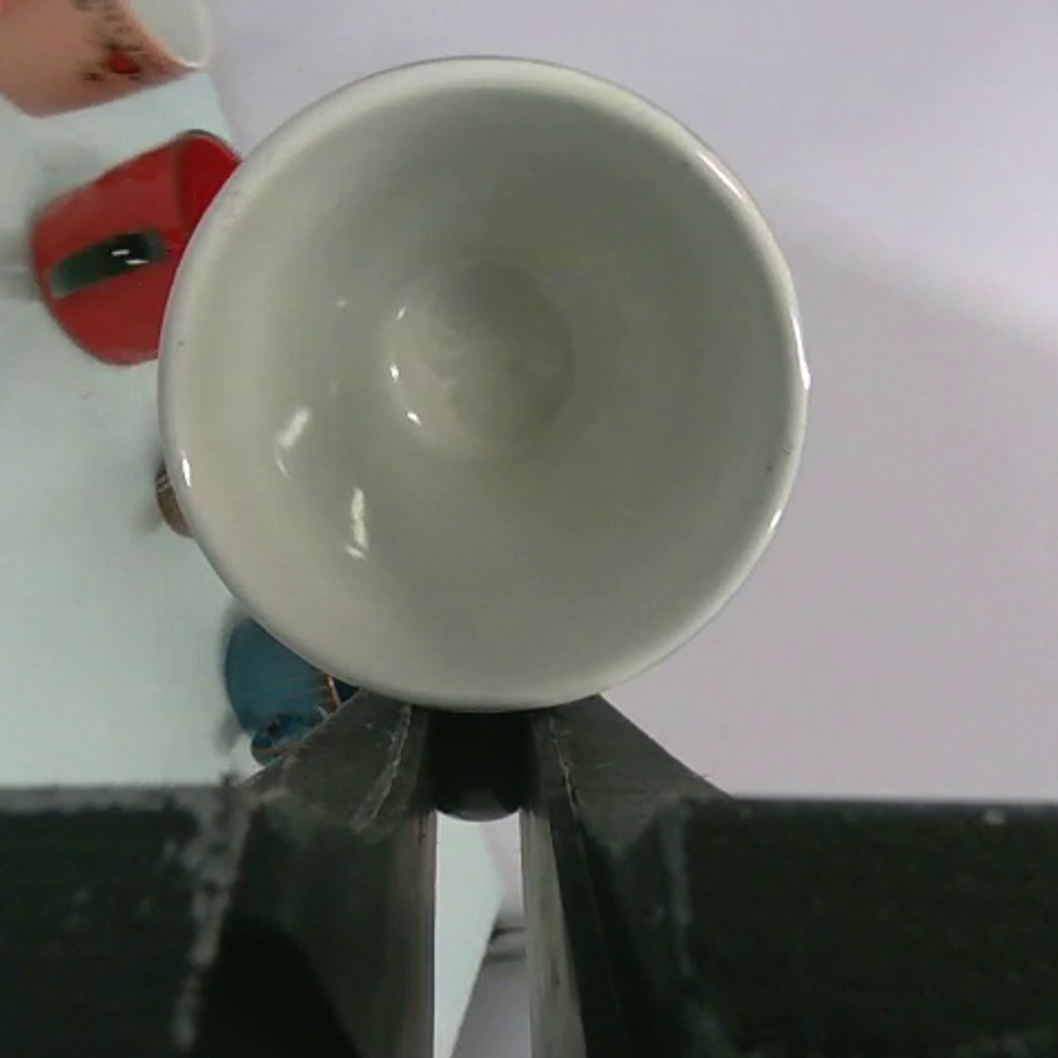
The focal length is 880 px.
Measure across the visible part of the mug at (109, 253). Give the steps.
Real size ≈ 9.1 cm
Opposite edges: (73, 338), (155, 148)
Apparent size = √((155 - 73)² + (338 - 148)²) = 207 px
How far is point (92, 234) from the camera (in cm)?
36.0
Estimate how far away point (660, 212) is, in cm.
9.7
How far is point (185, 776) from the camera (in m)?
0.40
